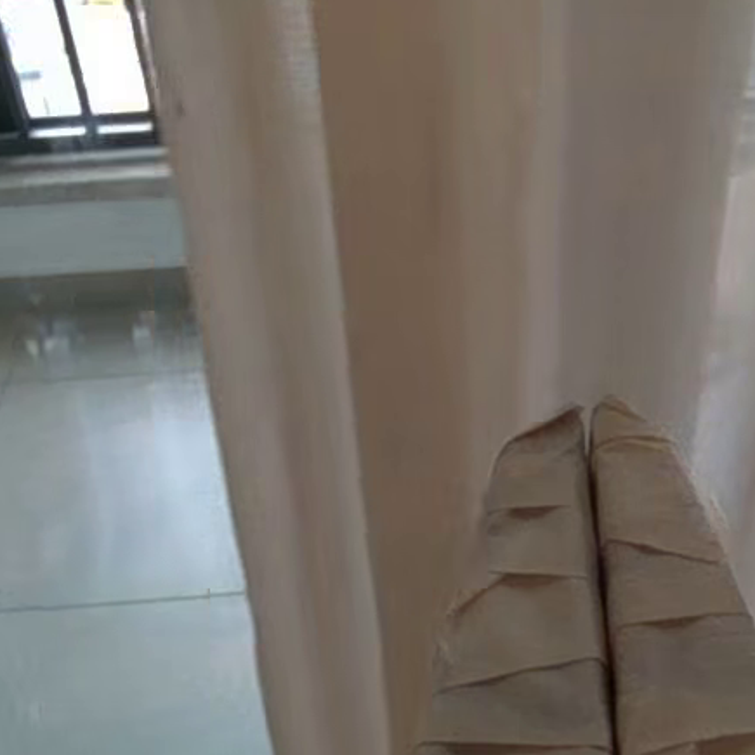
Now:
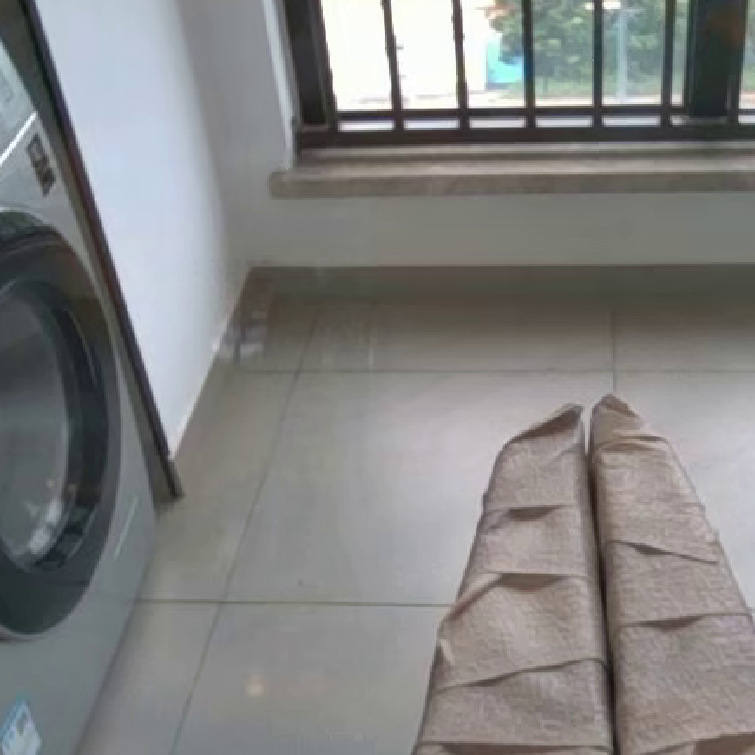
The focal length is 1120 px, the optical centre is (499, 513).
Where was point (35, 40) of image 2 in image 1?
out of view
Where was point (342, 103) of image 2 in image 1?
[32, 110]
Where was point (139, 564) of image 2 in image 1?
out of view
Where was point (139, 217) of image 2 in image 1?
out of view
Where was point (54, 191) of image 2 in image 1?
out of view
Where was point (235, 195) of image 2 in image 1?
out of view
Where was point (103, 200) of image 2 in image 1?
out of view
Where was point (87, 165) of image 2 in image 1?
out of view
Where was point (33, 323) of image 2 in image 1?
out of view
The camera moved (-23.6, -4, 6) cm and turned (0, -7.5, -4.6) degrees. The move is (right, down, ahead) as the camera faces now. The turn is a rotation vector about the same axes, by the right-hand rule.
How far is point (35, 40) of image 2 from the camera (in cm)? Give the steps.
Match in image 1: out of view, so can't triangulate
Depth ≈ 134.8 cm
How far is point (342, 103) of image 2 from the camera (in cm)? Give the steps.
Match in image 1: (32, 110)
Lens distortion: too large to triangulate
Depth ≈ 213.3 cm
